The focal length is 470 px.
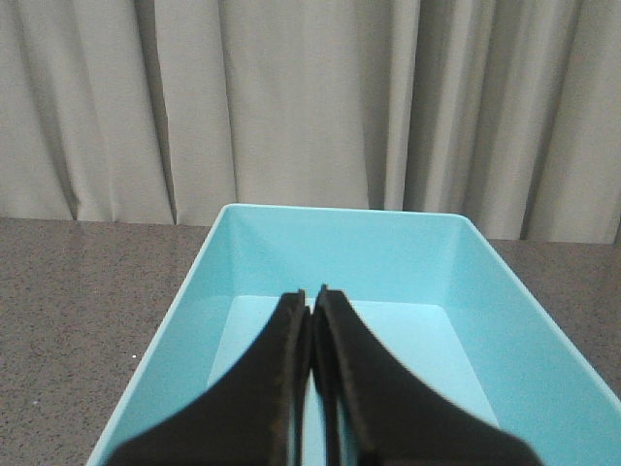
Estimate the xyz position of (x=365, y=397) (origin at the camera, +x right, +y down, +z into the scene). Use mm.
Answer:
(8, 28, 71)

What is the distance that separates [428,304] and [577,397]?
0.778 feet

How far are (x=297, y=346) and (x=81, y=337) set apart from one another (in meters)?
0.40

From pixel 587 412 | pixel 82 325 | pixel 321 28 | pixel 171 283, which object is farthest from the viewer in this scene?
pixel 321 28

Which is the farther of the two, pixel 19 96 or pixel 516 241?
pixel 516 241

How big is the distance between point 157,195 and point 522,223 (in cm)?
52.1

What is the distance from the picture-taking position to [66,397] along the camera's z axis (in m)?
0.36

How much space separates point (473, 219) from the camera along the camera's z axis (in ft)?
2.31

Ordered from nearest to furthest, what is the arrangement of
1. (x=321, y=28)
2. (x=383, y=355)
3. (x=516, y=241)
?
1. (x=383, y=355)
2. (x=321, y=28)
3. (x=516, y=241)

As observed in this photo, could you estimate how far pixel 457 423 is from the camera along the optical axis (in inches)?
2.52

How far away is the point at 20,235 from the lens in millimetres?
613

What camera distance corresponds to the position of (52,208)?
661 mm

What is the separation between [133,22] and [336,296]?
0.56m

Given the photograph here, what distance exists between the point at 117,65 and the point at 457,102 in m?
0.43

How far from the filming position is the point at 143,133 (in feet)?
2.01

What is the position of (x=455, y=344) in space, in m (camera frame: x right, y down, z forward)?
(0.132, 0.121, 0.437)

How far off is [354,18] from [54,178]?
444 mm

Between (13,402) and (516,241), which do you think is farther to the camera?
(516,241)

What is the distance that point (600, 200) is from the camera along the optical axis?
2.163 feet

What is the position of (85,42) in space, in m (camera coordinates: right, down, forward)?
(-0.267, -0.200, 0.568)

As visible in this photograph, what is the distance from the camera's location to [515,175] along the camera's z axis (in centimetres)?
64.5

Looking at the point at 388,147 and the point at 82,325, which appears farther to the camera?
the point at 388,147

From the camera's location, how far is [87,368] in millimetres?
387
